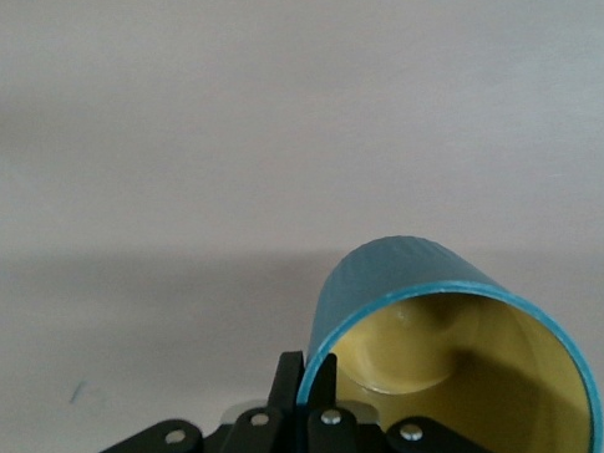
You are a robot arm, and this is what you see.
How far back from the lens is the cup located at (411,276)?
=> 13.6 cm
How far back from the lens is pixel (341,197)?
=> 34.0 cm
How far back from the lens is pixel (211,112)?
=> 34.4 cm
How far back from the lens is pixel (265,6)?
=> 33.1 cm
